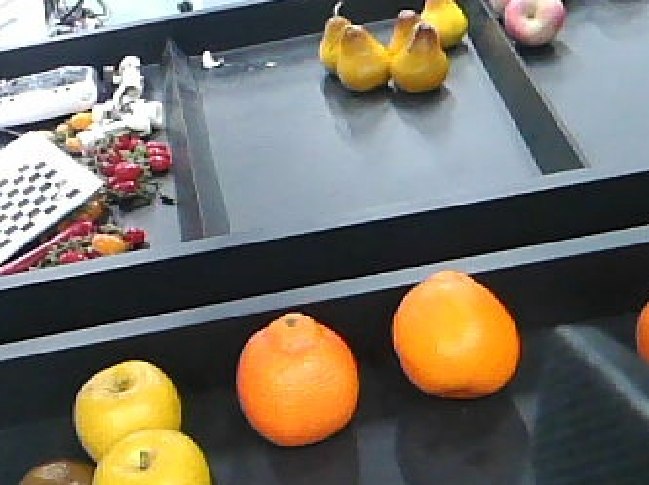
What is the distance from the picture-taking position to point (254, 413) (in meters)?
0.730

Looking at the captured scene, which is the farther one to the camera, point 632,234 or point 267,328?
point 632,234

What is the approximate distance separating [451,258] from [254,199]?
26.0 cm

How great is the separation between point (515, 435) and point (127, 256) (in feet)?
1.332

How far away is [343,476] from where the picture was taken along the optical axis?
2.377 ft

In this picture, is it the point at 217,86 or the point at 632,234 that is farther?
the point at 217,86

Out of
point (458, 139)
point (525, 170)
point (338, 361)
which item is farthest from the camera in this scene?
point (458, 139)

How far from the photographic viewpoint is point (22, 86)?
4.325 ft

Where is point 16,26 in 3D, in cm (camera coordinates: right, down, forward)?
(-102.1, -71.6, 310.5)

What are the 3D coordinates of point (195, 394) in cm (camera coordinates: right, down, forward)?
(-10.8, 12.7, 81.7)

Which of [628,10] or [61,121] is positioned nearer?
[61,121]

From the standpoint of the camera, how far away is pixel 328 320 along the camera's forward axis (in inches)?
31.51

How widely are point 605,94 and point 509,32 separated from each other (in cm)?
19.5

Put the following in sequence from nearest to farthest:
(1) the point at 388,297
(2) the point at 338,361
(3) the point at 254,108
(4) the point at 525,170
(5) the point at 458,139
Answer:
(2) the point at 338,361, (1) the point at 388,297, (4) the point at 525,170, (5) the point at 458,139, (3) the point at 254,108

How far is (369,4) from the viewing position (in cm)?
146.8

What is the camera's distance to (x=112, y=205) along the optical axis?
3.635 feet

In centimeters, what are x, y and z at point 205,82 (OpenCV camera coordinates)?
(-17.2, -23.2, 138.6)

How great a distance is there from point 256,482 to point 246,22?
896 millimetres

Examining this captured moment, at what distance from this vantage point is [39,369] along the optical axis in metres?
0.789

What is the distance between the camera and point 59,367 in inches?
31.12

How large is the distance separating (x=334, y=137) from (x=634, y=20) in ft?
1.593

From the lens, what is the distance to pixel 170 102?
1.287m

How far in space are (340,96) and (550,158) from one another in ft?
1.095
